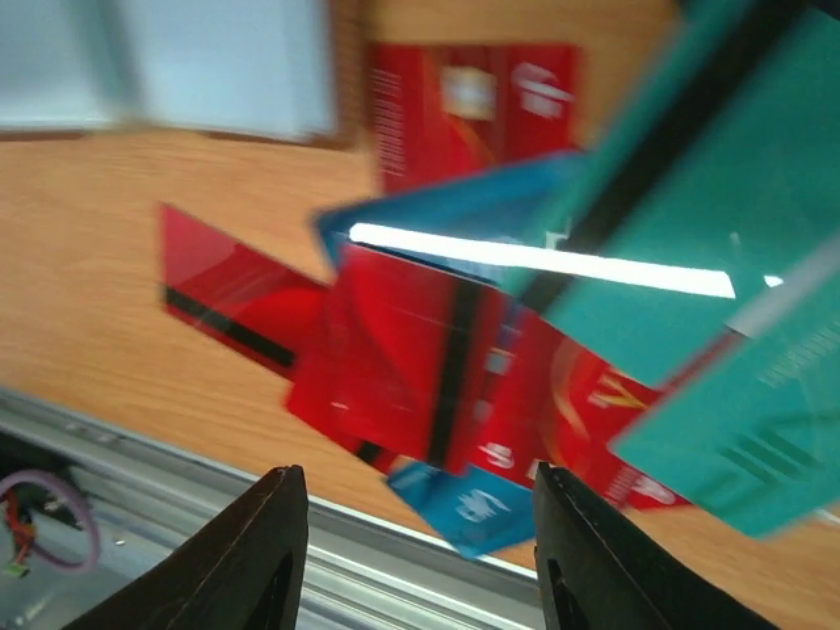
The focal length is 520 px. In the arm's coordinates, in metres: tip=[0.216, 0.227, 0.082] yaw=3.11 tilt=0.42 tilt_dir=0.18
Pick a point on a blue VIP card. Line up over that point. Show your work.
Blue VIP card: at (482, 512)
Spot straight below the gripper: (516, 315)
Gap right in the picture ≈ -0.005 m
Gap up in the picture ≈ -0.094 m
Picture right, in the arm's axes = (cos(yaw), sin(yaw)) = (cos(3.11), sin(3.11)) = (-1.000, 0.032)
Picture up, in the arm's axes = (-sin(yaw), cos(yaw)) = (-0.032, -1.000)
Move = gap right × picture right + gap up × picture up = -0.005 × (-1.000, 0.032) + (-0.094) × (-0.032, -1.000) = (0.008, 0.094) m
New position = tip + move = (0.216, 0.227) + (0.008, 0.094) = (0.224, 0.321) m
Distance to move = √(0.008² + 0.094²) = 0.094 m
Lined up before moving (within 0.02 m)? 0.094 ≥ 0.02, so no
